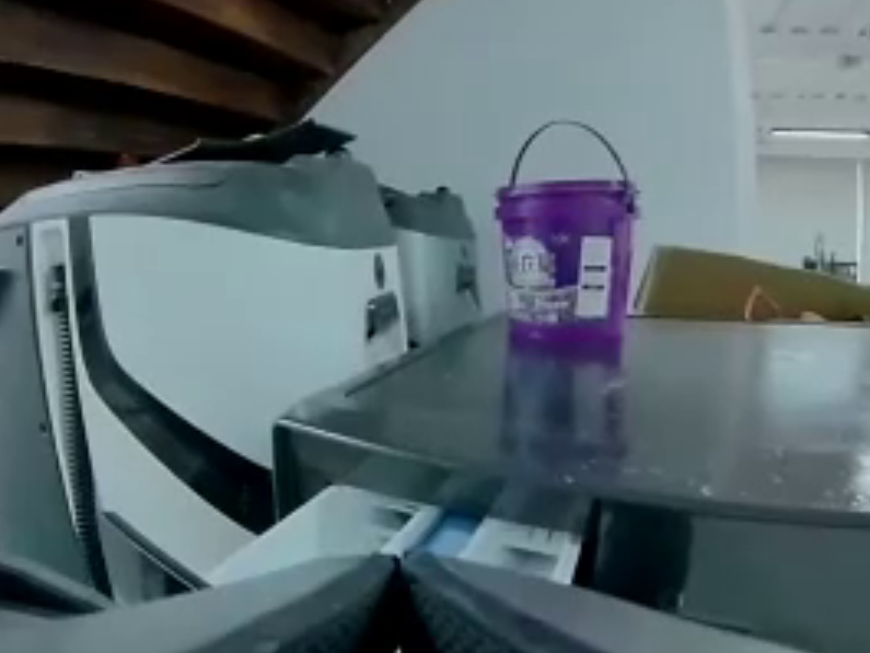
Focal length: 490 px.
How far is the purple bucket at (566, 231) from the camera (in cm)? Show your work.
Real size ≈ 13.2 cm
Opposite edges: (504, 230), (628, 241)
Apparent size = √((628 - 504)² + (241 - 230)²) = 124 px
Distance = focal length · real size / apparent size = 490 · 13.2 / 124 = 52.2 cm
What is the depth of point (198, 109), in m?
1.651
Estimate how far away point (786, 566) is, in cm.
17.0
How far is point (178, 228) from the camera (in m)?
0.502
